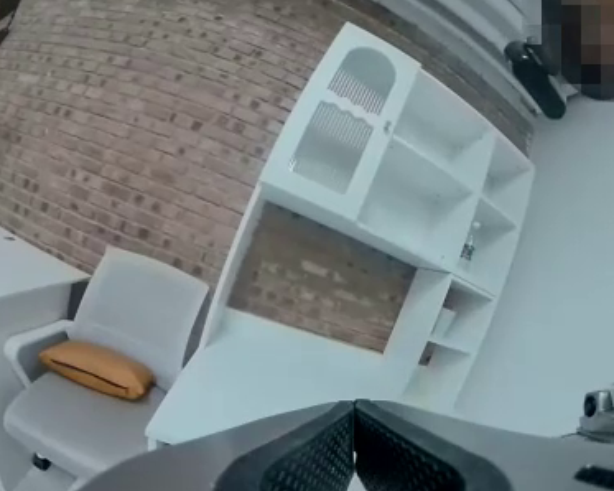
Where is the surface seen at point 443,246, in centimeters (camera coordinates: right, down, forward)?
(51.9, -0.8, 87.4)

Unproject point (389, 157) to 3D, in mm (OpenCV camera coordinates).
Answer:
(287, -327, 868)

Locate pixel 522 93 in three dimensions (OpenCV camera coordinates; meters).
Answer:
(1.240, -1.002, 1.096)

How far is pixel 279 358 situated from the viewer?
2.597ft

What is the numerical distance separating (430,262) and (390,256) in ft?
0.967

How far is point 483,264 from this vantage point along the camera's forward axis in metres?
0.919

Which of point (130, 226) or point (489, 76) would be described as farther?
point (489, 76)

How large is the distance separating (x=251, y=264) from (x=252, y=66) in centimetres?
84.8

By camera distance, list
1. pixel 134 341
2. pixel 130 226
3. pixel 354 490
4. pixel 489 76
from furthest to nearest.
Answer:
pixel 489 76, pixel 130 226, pixel 134 341, pixel 354 490

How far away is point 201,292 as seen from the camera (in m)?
0.920

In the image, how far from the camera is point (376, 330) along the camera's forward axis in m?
1.065

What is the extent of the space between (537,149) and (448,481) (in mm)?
1962

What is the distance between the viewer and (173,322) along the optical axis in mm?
864

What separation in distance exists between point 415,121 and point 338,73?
455mm

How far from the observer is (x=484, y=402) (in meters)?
0.908

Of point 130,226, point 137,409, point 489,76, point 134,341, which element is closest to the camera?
point 137,409

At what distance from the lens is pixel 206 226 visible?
97.7 centimetres

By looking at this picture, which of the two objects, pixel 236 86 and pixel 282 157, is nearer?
pixel 282 157

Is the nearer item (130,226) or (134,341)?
(134,341)

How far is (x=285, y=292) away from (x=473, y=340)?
811 millimetres

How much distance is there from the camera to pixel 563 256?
0.833 meters

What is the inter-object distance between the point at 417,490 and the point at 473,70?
1.859m

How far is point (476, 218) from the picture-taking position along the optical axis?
0.937 metres
